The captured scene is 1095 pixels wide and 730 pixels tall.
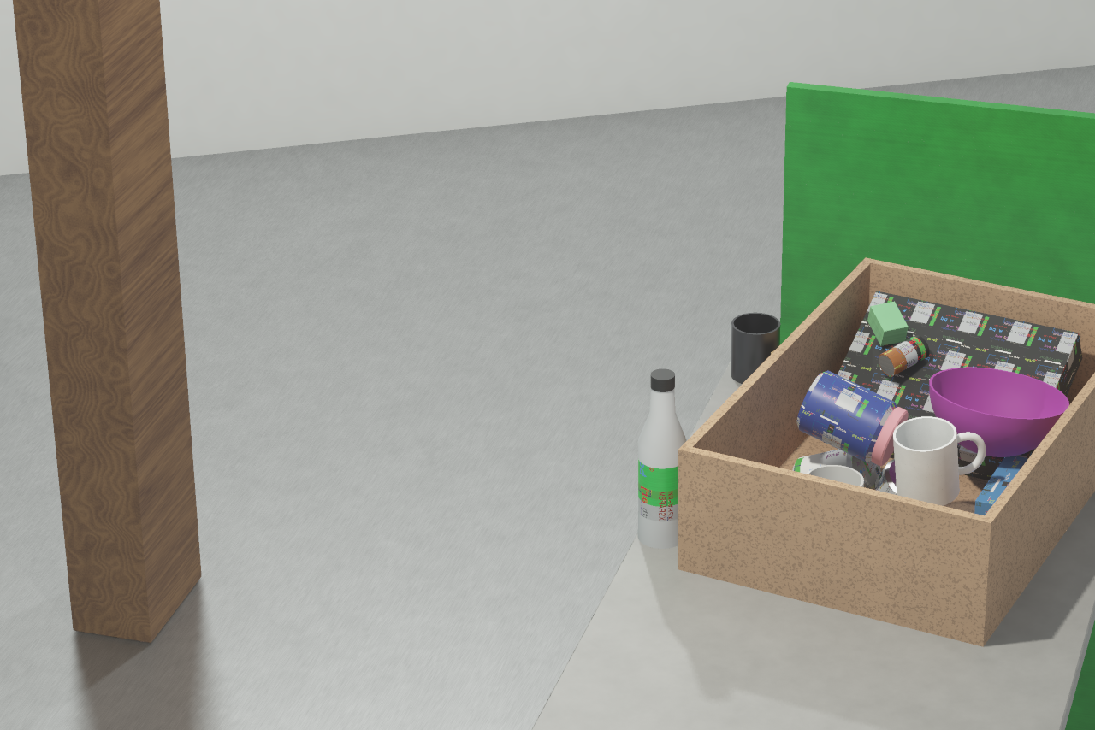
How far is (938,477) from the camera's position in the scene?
382.1 centimetres

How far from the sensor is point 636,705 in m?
3.583

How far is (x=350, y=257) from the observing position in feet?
21.595

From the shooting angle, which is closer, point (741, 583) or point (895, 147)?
point (741, 583)

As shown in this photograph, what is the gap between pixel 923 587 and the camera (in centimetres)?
368.9

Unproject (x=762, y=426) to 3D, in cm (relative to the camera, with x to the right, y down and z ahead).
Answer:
(27.5, 7.8, 398.0)

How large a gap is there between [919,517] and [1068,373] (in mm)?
513

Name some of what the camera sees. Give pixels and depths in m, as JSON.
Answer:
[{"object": "battery", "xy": [903, 356], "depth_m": 4.066}, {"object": "bottle", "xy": [659, 465], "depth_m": 3.839}]

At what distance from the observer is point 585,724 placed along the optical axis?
3550 millimetres

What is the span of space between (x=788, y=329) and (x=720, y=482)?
98.7 centimetres

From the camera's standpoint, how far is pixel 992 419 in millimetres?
3862

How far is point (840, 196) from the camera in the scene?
4.591 meters

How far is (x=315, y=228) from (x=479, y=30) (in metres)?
0.693

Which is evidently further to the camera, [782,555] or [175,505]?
[175,505]

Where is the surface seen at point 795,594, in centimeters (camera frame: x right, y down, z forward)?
(30.1, 27.9, 378.1)

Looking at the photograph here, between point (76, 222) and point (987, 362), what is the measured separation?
1573 mm

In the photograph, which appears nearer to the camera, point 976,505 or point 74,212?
point 976,505

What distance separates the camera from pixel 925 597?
12.119 feet
